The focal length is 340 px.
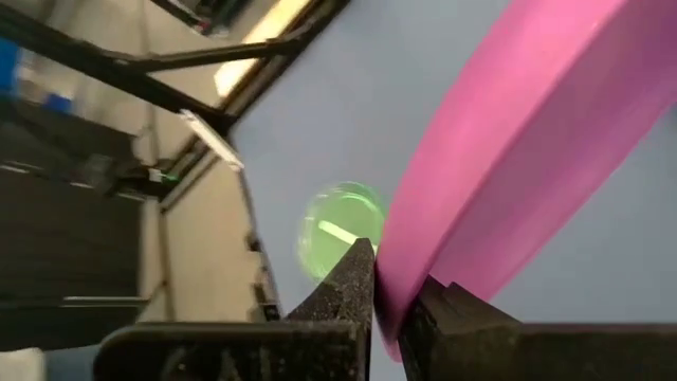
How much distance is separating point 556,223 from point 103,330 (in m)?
2.907

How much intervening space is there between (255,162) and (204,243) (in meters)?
1.805

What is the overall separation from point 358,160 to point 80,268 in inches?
104.97

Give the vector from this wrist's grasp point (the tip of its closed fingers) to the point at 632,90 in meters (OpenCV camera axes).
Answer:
(0.119, -0.064, 0.042)

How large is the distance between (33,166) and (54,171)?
0.405ft

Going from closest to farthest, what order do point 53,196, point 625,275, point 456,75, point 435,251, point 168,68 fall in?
point 435,251 → point 625,275 → point 456,75 → point 168,68 → point 53,196

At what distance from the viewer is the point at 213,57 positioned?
23.93 inches

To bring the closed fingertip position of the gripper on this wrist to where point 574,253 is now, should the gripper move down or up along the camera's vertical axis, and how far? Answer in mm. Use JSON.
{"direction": "down", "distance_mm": 40}

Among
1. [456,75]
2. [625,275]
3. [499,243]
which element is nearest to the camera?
[499,243]

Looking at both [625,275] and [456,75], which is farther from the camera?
[456,75]

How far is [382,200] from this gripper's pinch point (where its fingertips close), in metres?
0.365

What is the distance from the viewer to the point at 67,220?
2447 millimetres

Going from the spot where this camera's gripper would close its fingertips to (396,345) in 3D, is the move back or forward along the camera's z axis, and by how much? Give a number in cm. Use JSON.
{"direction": "back", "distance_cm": 2.6}

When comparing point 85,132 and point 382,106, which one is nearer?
point 382,106

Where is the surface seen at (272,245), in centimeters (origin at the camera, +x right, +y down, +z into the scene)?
(-11.4, 8.8, 58.1)

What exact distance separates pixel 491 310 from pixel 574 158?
14.6 cm

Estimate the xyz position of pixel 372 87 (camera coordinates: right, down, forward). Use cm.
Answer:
(5.1, -16.3, 52.9)

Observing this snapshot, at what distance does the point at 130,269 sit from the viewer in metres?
2.630

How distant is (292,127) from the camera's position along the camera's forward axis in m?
0.621

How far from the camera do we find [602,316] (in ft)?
1.002

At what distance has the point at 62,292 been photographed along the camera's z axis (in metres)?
2.222

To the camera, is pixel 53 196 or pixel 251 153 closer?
pixel 251 153

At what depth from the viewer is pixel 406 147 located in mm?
469

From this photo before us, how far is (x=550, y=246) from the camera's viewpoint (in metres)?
0.342

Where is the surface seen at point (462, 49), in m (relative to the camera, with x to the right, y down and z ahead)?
(0.163, -0.190, 0.452)

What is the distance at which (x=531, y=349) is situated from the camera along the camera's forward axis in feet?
0.118

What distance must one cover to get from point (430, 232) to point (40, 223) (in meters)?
3.050
